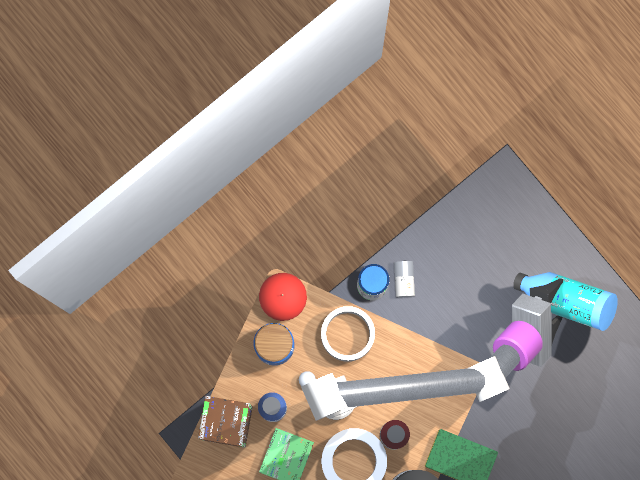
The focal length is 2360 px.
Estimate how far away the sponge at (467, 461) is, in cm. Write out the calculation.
Real span ≈ 10.7 cm
Opposite edges: (432, 447), (490, 470)
Span in the image = sqrt((490 - 432)^2 + (470 - 447)^2) = 62 px
Depth = focal length * real span / span in the image = 2360 * 10.7 / 62 = 407.3 cm
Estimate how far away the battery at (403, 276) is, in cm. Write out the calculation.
Real span ≈ 6.1 cm
Opposite edges: (403, 261), (405, 296)
Span in the image = sqrt((405 - 403)^2 + (296 - 261)^2) = 35 px
Depth = focal length * real span / span in the image = 2360 * 6.1 / 35 = 411.3 cm
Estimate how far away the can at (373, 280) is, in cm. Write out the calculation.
Real span ≈ 6.0 cm
Opposite edges: (373, 264), (373, 299)
Span in the image = 299 - 264 = 35 px
Depth = focal length * real span / span in the image = 2360 * 6.0 / 35 = 404.6 cm
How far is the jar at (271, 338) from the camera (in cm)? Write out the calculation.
Real span ≈ 7.1 cm
Opposite edges: (264, 325), (283, 362)
Span in the image = sqrt((283 - 264)^2 + (362 - 325)^2) = 42 px
Depth = focal length * real span / span in the image = 2360 * 7.1 / 42 = 399.0 cm
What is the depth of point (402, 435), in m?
3.996
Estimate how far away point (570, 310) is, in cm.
391.8
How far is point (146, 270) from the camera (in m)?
4.751
